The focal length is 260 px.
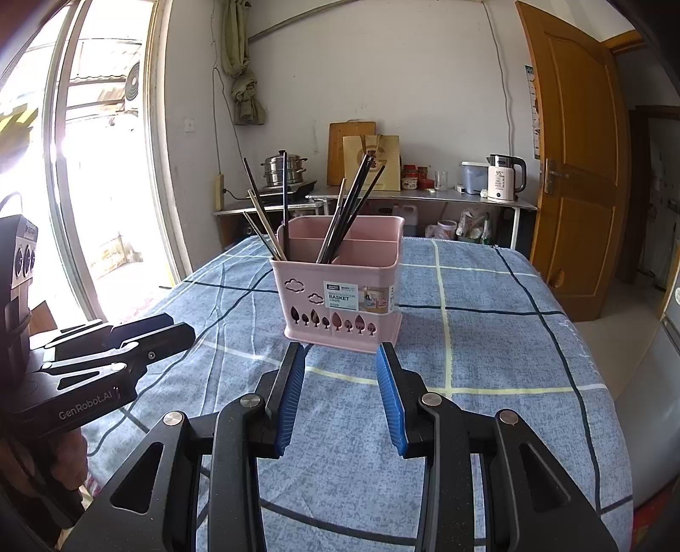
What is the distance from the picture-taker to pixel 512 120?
1.126 meters

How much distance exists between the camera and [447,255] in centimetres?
53.4

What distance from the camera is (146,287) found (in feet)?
6.983

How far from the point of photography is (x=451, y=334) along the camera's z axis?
1.009 feet

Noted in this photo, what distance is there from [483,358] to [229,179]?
5.730 ft

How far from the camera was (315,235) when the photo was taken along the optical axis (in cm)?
35.7

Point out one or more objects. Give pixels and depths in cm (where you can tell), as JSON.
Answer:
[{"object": "pink utensil basket", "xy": [340, 297], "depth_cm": 28.4}, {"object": "blue checked tablecloth", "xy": [489, 340], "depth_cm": 28.6}, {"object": "kettle", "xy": [506, 178], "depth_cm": 97.3}, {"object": "metal counter", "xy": [425, 195], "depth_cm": 118.3}, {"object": "bright doorway", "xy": [98, 170]}]

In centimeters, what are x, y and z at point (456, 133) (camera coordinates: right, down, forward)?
(72.9, -93.8, 130.0)

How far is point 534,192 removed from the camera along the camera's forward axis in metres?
1.285

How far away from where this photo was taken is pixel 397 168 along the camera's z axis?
1.300 meters

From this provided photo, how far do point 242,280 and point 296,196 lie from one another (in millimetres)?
1038

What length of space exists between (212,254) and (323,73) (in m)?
1.424

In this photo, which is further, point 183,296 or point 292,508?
point 183,296

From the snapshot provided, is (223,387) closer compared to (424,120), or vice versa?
(223,387)

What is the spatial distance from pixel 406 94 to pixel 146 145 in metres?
1.581

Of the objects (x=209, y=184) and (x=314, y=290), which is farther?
(x=209, y=184)

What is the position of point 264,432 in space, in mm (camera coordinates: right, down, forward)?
(-22, 44, 68)

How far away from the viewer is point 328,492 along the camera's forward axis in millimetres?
156
